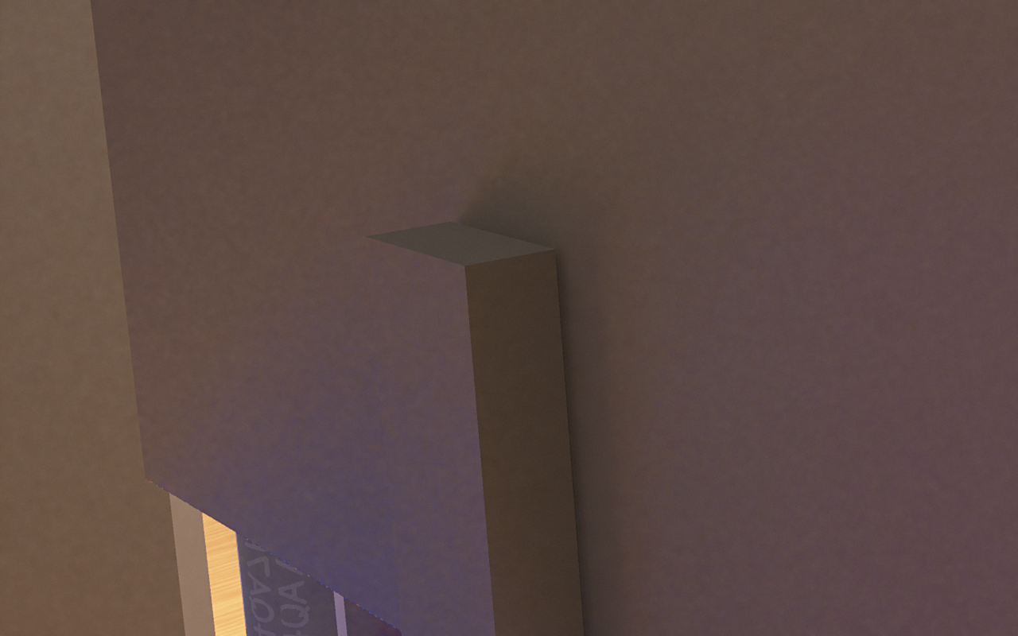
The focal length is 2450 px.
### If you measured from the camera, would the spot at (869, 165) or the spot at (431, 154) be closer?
The spot at (869, 165) sits closer.

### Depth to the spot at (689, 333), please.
Its depth is about 55.1 cm.

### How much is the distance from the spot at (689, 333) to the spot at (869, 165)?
Roughly 8.3 cm.

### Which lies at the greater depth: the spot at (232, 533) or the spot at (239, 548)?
That would be the spot at (232, 533).

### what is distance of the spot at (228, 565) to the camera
325.9 cm from the camera.

